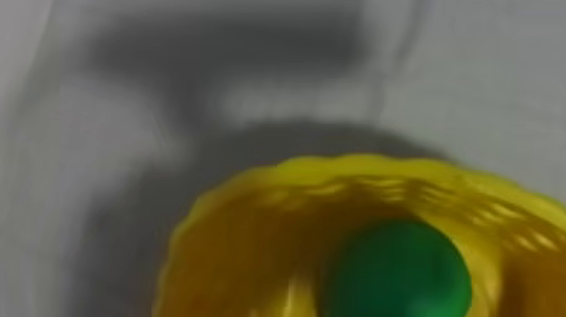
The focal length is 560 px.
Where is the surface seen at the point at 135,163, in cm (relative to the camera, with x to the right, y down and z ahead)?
(-9.2, 0.3, 33.7)

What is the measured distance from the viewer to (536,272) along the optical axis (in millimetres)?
235

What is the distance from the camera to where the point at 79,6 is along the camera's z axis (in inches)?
13.73

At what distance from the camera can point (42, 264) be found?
1.142ft

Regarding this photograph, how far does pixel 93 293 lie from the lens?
0.340m

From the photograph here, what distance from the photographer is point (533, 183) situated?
0.937 ft

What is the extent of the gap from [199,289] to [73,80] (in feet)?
0.613

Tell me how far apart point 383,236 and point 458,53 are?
12.1cm

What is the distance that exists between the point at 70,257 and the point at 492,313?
0.262 meters

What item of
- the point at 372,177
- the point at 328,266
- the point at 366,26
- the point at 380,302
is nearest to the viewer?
the point at 372,177

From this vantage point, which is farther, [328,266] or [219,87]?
[219,87]

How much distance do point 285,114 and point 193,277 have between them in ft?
0.406

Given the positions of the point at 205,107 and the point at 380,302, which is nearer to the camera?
the point at 380,302

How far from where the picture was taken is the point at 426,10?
0.304 meters

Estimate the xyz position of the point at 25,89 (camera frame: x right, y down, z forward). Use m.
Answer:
(-0.182, -0.048, 0.356)

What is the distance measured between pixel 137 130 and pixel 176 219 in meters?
0.060

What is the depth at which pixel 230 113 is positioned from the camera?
12.83 inches

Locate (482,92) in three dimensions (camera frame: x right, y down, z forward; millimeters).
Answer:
(111, -38, 296)

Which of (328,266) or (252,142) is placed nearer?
(328,266)

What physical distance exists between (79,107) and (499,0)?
27.0 cm

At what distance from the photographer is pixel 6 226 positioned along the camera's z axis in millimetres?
356

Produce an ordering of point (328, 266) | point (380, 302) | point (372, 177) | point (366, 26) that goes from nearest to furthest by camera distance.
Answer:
1. point (372, 177)
2. point (380, 302)
3. point (328, 266)
4. point (366, 26)

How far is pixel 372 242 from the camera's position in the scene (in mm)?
248
